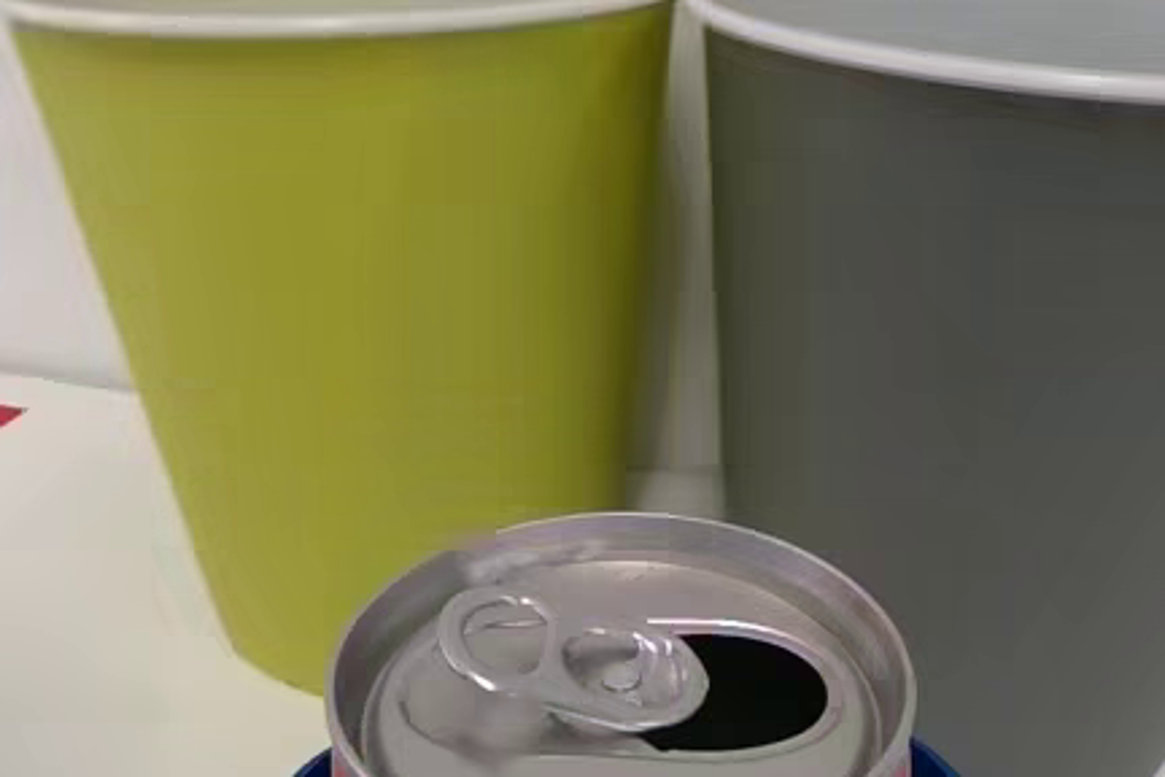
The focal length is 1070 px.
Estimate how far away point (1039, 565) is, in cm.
26.5
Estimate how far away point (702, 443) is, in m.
0.49
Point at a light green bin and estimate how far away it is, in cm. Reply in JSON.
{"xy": [357, 265], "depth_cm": 27.4}
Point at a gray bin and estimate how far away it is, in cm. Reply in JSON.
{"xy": [1009, 314], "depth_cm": 22.9}
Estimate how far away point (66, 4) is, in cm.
31.8
